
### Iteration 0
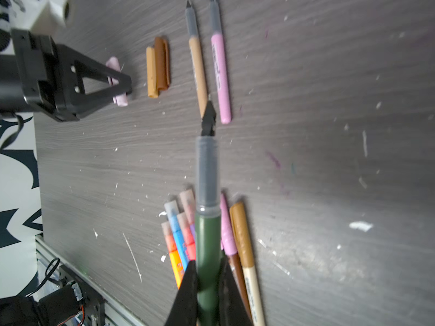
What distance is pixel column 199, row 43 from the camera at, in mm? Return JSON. {"value_mm": 194}
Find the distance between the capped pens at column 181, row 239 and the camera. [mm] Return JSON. {"value_mm": 217}
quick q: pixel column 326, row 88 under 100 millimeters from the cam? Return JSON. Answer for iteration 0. {"value": false}

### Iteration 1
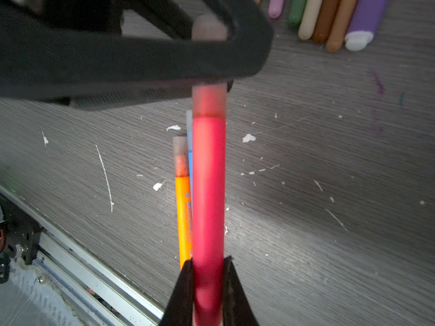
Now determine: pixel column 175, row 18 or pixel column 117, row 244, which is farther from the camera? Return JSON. {"value": "pixel column 117, row 244"}
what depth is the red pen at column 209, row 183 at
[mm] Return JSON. {"value_mm": 76}
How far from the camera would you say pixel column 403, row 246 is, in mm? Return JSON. {"value_mm": 133}
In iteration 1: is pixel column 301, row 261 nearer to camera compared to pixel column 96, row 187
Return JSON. {"value": true}
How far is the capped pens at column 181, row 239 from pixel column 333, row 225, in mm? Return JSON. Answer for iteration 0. {"value_mm": 157}
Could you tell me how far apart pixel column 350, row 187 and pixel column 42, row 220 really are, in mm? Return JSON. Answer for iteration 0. {"value_mm": 814}
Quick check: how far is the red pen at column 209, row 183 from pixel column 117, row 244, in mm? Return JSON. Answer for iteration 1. {"value_mm": 199}
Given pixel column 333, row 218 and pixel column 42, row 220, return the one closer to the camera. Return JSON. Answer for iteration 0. {"value": "pixel column 333, row 218"}
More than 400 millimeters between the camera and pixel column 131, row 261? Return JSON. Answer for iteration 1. {"value": false}
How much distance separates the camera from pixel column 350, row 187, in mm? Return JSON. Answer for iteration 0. {"value_mm": 142}
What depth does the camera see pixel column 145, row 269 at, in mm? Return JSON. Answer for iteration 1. {"value_mm": 203}
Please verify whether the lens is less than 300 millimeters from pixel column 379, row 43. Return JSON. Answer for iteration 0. {"value": true}
